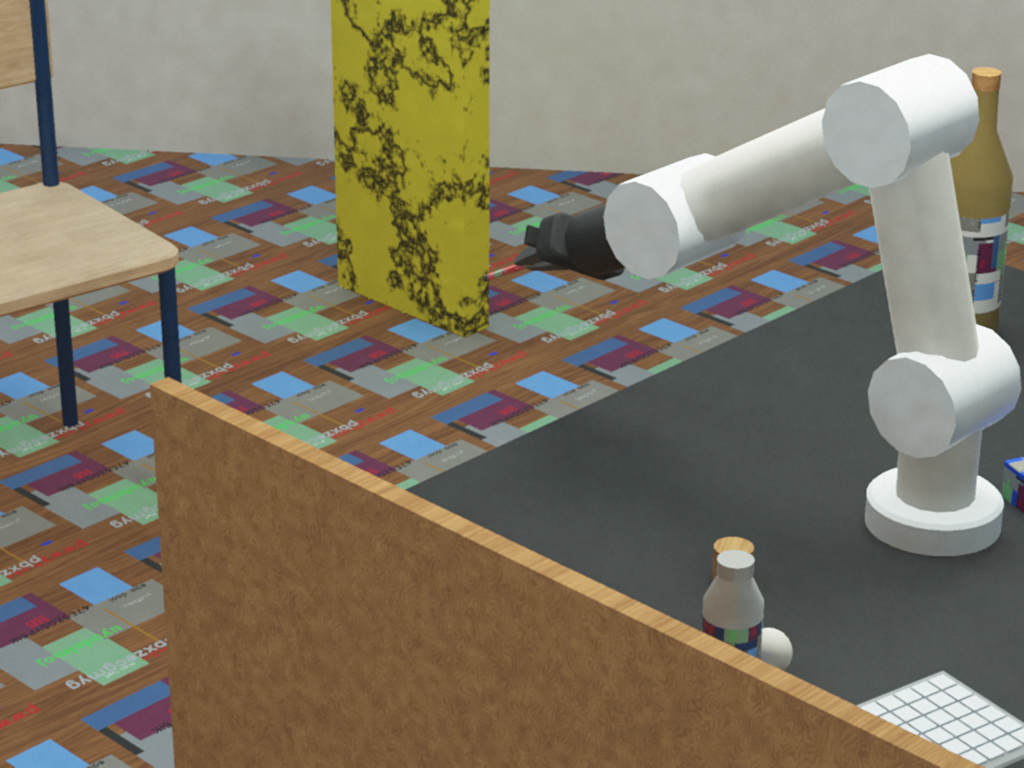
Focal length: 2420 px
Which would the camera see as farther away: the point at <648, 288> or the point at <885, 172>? the point at <648, 288>
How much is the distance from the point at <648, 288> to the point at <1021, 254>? 2.7 feet
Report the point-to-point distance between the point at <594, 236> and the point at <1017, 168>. 10.6 feet
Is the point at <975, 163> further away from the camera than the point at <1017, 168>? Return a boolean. false
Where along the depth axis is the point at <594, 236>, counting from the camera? 7.8 feet
